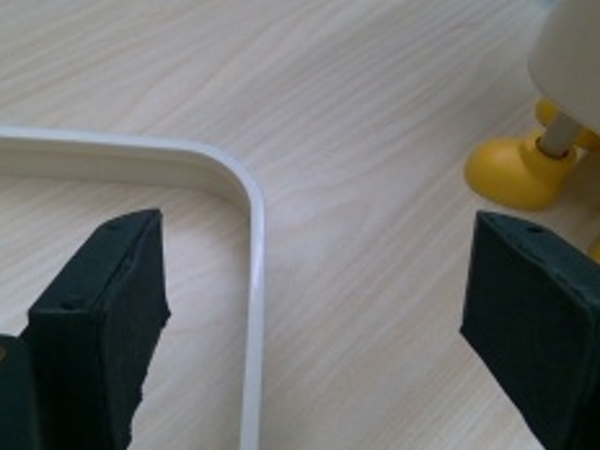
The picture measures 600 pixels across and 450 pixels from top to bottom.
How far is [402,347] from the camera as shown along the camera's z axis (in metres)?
0.235

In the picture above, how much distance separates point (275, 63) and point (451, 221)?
0.138 m

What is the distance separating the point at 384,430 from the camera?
0.705 ft

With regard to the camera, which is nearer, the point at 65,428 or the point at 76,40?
the point at 65,428

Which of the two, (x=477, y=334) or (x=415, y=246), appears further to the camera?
(x=415, y=246)

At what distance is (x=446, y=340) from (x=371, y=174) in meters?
0.092

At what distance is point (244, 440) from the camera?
0.174 m

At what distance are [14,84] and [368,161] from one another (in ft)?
0.642

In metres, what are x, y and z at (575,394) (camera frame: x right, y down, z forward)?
(0.037, 0.023, 0.077)

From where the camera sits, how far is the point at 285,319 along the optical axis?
0.236m

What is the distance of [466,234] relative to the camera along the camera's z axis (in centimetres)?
27.4

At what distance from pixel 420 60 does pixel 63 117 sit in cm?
21.0

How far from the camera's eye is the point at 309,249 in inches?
10.13

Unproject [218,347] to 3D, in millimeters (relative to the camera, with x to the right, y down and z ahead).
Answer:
(-33, 50, 225)

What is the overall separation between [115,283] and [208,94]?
245 millimetres

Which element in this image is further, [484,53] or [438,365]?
[484,53]

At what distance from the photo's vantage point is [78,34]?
0.325 m

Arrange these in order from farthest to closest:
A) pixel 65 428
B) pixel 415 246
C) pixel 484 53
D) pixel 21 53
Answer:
1. pixel 484 53
2. pixel 21 53
3. pixel 415 246
4. pixel 65 428

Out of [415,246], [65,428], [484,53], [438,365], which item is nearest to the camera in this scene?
[65,428]

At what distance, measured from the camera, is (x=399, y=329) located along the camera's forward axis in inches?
9.44

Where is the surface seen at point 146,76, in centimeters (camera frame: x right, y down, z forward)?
(-8.7, -8.4, 31.1)

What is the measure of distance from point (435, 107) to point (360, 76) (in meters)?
0.047

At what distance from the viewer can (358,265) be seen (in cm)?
25.6
